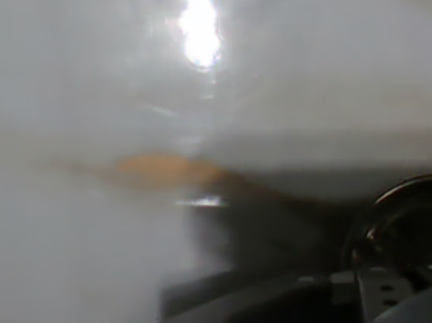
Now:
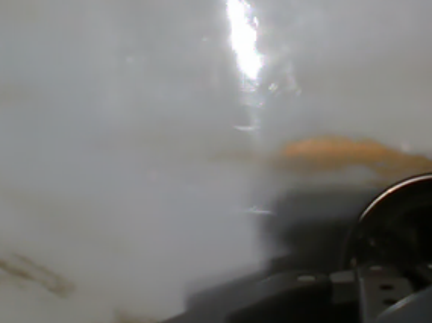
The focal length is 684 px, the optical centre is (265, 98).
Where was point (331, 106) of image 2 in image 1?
[174, 123]
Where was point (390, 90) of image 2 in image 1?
[236, 112]
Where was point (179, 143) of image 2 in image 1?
[9, 146]
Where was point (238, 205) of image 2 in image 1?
[66, 216]
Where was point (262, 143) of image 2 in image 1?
[98, 154]
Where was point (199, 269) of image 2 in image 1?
[17, 279]
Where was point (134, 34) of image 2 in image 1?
out of view
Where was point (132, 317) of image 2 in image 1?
out of view
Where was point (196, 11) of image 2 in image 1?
[41, 10]
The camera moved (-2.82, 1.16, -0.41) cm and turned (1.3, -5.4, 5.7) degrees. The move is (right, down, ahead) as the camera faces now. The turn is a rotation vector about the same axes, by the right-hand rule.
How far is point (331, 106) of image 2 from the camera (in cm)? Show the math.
Match in image 1: (174, 123)
Lens distortion: small
Corrected for the turn = (174, 123) rotated by (-1.3, 5.4, -5.7) degrees = (242, 144)
Shift in x = 242 - 331 = -89 px
Pixels from centre = 242 - 265 = -23 px
Depth = (focal length × move right - pixels from centre × move ahead) / shift = (684 × (-2.82) - (-23) × (-0.41)) / (-89) = (-1928.88 - 9.43) / (-89) = -1938.31 / (-89) = 21.8 cm
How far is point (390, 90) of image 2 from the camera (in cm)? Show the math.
Match in image 1: (236, 112)
Lens distortion: small
Corrected for the turn = (236, 112) rotated by (-1.3, 5.4, -5.7) degrees = (303, 127)
Shift in x = 303 - 390 = -87 px
Pixels from centre = 303 - 265 = 38 px
Depth = (focal length × move right - pixels from centre × move ahead) / shift = (684 × (-2.82) - 38 × (-0.41)) / (-87) = (-1928.88 - (-15.58)) / (-87) = -1913.3 / (-87) = 22.0 cm
